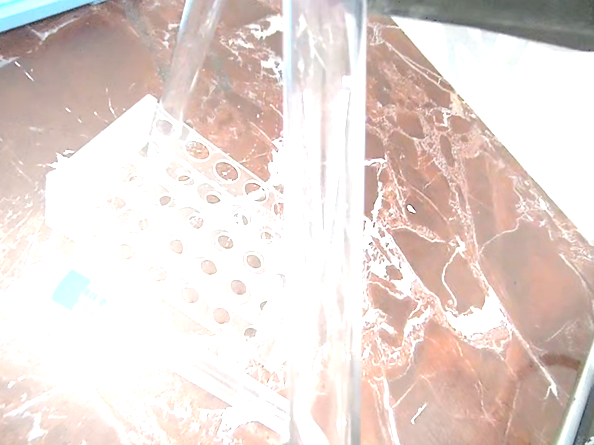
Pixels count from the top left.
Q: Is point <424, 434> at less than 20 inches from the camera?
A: yes
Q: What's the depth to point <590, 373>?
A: Roughly 13.8 inches.
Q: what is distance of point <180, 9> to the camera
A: About 14.3 inches from the camera.
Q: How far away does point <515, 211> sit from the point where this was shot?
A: Looks like 16.8 inches.
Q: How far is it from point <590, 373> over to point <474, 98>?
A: I get 13.3 inches.
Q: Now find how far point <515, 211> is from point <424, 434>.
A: About 9.9 inches apart.
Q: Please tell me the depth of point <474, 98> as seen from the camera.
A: 22.2 inches or so.
